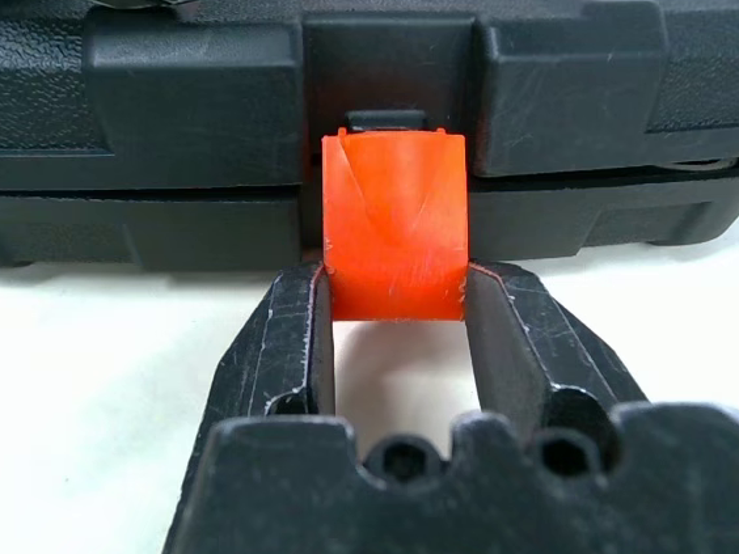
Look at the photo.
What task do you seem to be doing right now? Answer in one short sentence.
I seem to be opening or closing the orange latch on a black case.

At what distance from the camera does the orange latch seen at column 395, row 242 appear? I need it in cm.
9.9

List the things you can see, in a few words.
Black case, orange latch, gripper fingers, white surface

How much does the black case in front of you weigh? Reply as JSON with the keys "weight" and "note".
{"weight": null, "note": "I can't tell the case's weight from a photo."}

